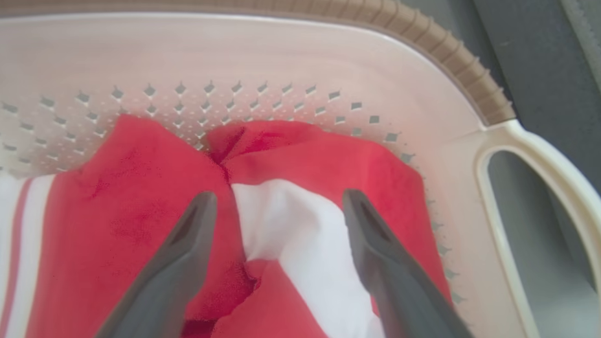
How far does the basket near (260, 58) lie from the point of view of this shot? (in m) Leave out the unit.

0.151

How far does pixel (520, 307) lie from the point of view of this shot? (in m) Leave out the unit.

0.130

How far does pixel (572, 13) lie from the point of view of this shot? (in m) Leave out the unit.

0.239

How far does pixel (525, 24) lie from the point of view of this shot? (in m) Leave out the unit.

0.269

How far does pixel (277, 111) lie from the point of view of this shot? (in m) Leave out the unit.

0.186

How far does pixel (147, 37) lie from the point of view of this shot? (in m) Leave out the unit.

0.125

